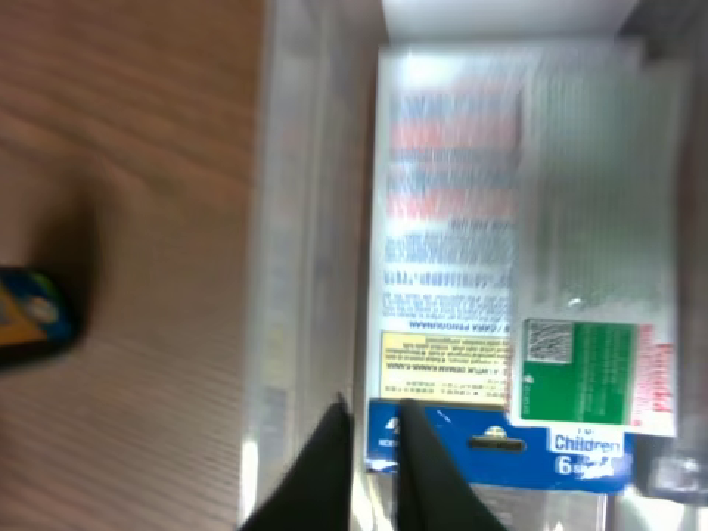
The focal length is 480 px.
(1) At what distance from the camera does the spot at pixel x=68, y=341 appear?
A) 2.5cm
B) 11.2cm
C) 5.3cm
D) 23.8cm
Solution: D
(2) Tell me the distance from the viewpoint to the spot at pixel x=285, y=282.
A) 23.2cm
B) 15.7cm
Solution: A
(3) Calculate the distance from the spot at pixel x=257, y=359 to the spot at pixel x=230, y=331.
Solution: 1.9cm
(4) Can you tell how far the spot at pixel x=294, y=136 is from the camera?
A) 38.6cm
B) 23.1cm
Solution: B
